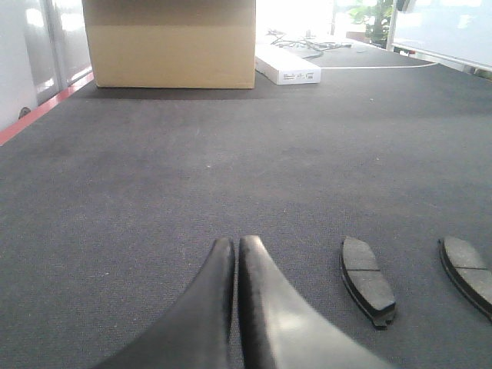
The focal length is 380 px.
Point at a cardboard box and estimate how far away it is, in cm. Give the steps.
Location: (146, 42)
Endpoints: (88, 44), (254, 44)
Size in pixels = 254 - 88 = 166 px
Physical size ~ 45.1 cm
Depth = focal length * physical size / size in pixels = 380 * 45.1 / 166 = 103.2 cm
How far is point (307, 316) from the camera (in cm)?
7.8
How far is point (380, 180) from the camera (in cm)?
56.2
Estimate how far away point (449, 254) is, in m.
0.385
